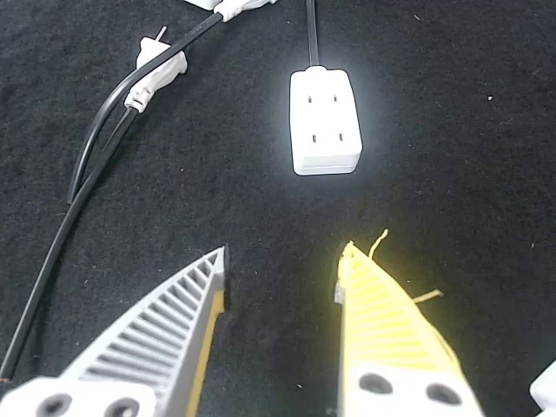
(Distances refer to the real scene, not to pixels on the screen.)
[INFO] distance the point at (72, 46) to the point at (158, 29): 4.8 cm
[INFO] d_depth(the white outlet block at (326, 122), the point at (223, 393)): 2.3 cm
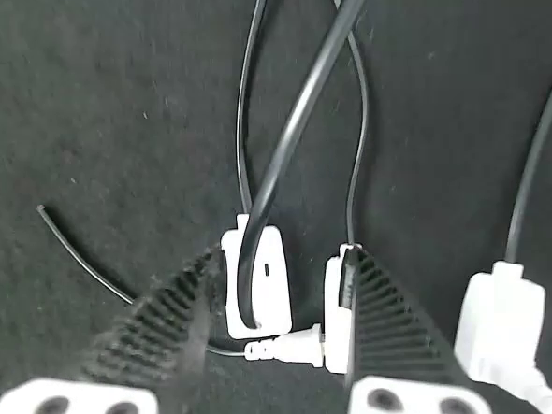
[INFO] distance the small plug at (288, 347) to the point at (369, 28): 14.9 cm
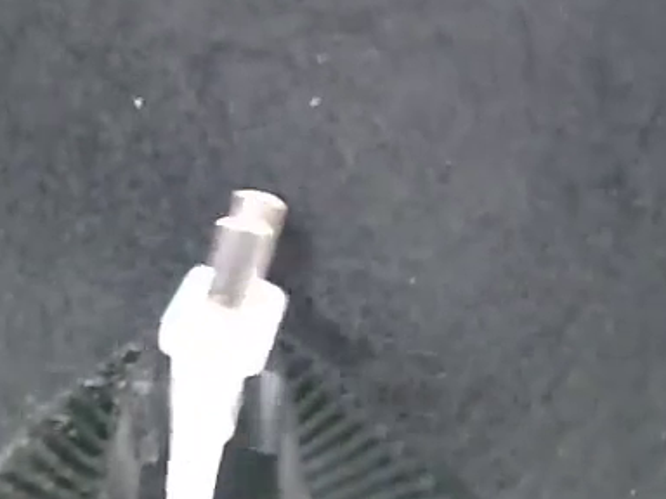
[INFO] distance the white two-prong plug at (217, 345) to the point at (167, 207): 2.4 cm
